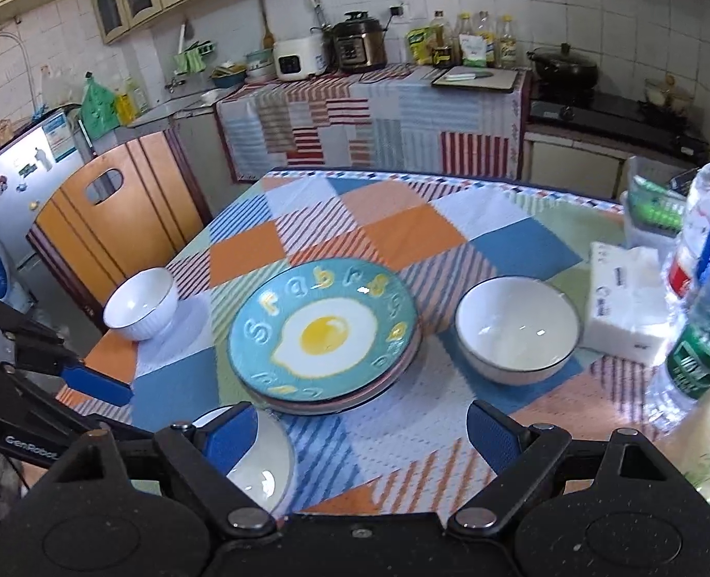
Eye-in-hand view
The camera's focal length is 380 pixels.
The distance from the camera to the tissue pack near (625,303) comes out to 32.3 cm.
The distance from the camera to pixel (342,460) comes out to 32.1 cm.
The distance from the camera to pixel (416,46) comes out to 144.1 cm.
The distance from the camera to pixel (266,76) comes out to 168.7 cm.
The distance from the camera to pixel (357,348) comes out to 38.5 cm.
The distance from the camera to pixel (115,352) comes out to 48.1 cm.
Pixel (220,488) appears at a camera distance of 6.2 cm.
